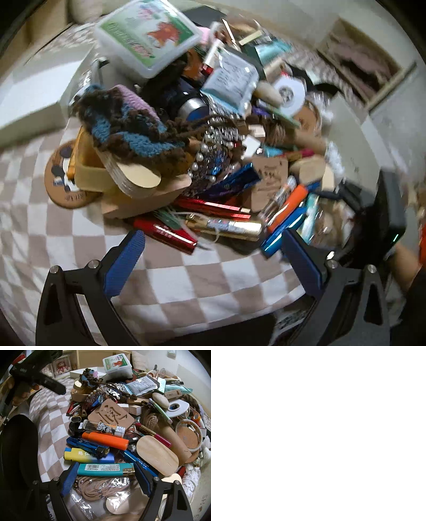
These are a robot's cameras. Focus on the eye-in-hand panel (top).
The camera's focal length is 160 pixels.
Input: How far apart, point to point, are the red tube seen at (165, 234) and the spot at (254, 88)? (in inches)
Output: about 8.8 in
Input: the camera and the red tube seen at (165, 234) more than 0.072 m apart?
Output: yep
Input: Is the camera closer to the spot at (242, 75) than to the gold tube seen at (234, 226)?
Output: nope
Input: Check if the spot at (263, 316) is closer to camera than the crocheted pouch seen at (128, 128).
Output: nope
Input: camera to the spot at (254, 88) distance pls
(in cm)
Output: about 20.4 cm
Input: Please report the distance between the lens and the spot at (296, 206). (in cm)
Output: about 20.2 cm
